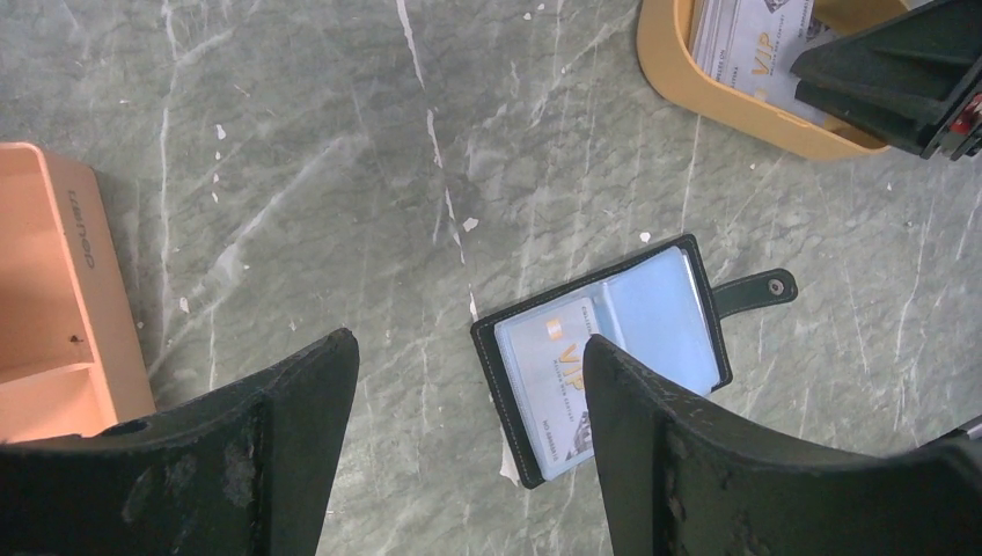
[request] Which way should the wallet @ (645, 301) slide to reach the nearer side edge of the photo, left or right?
[reply] Right.
[request] Turning the photo upside down by spinning it 180 degrees, on which side would the orange tray @ (63, 399) appear, right or left?
[reply] Right.
